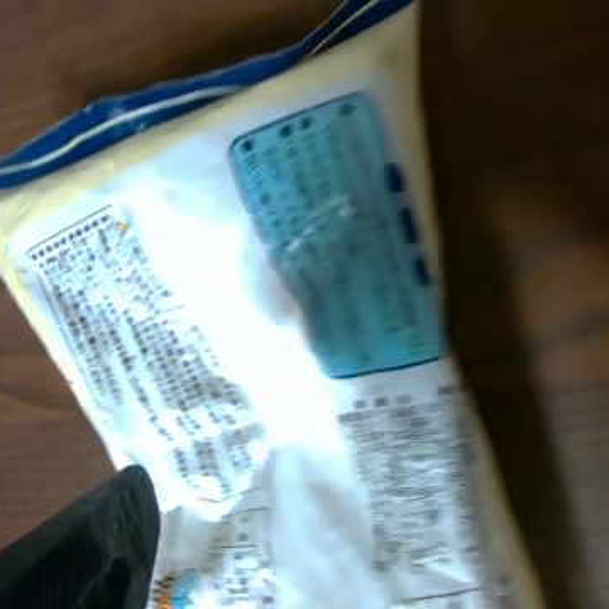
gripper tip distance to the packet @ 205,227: 0.074 m.
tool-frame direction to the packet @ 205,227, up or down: Up.
